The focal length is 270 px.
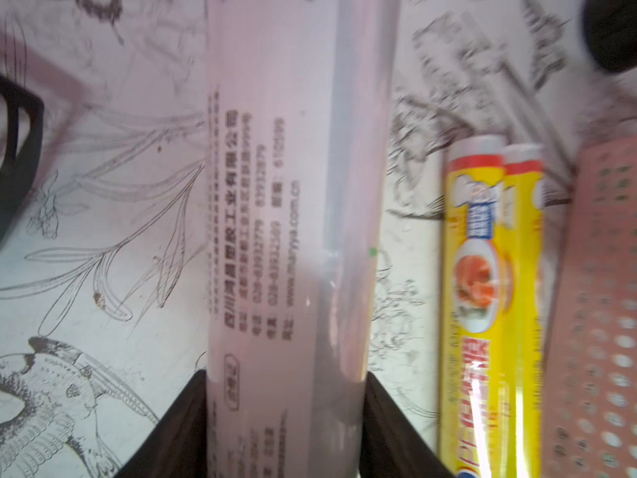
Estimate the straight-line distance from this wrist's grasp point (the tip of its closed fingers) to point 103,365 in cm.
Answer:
14.0

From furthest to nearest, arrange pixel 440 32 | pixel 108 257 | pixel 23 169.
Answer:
1. pixel 440 32
2. pixel 108 257
3. pixel 23 169

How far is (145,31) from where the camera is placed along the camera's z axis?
0.17m

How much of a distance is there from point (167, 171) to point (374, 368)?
0.694 ft

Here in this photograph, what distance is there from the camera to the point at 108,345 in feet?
0.51

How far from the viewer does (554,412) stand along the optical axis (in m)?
0.28

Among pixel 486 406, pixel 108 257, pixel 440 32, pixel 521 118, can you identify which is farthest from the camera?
pixel 521 118

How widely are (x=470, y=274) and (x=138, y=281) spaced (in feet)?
0.80

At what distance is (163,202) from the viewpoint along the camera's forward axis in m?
0.17

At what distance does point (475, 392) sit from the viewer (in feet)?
0.72

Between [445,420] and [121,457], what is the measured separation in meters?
0.24

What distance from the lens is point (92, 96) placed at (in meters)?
0.15

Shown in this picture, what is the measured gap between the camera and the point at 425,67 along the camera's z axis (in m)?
0.25

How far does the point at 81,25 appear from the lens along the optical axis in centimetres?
15.3

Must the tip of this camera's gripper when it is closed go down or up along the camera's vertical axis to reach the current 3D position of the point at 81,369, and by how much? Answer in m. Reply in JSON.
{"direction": "down", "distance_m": 0.027}

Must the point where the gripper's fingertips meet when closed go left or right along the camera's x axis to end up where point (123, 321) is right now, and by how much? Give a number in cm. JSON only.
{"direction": "left", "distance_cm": 11.4}

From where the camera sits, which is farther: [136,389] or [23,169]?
[136,389]

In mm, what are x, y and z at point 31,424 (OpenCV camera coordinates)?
(-171, 104, 140)

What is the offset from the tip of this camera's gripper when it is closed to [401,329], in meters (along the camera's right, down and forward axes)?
(0.080, 0.022, 0.141)

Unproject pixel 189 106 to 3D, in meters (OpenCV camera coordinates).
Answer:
(-0.091, -0.087, 0.177)

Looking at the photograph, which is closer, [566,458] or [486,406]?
[486,406]

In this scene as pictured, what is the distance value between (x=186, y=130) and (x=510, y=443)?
321 mm

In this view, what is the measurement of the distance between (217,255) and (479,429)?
0.25 metres

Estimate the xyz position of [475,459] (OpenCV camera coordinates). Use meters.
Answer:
(0.114, 0.151, 0.216)

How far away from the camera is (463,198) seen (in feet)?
0.75

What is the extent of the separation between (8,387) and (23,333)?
0.03m
